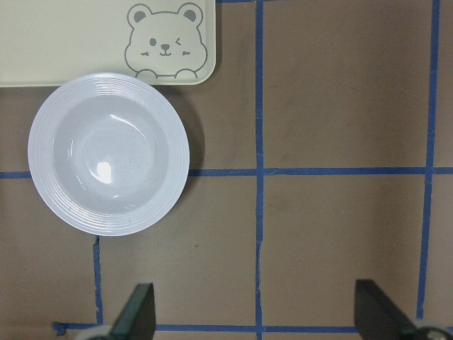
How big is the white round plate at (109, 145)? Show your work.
Physical size ~ 22.1 cm
Opposite edges: (108, 73), (108, 235)
Size in the image = 235 - 73 = 162 px
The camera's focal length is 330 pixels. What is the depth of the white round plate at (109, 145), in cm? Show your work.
Distance = focal length * physical size / size in the image = 330 * 22.1 / 162 = 45.0 cm
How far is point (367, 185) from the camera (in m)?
0.468
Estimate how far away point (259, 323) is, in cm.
49.8
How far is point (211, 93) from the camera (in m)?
0.462
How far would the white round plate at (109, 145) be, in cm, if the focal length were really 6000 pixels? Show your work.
Distance = focal length * physical size / size in the image = 6000 * 22.1 / 162 = 818.5 cm
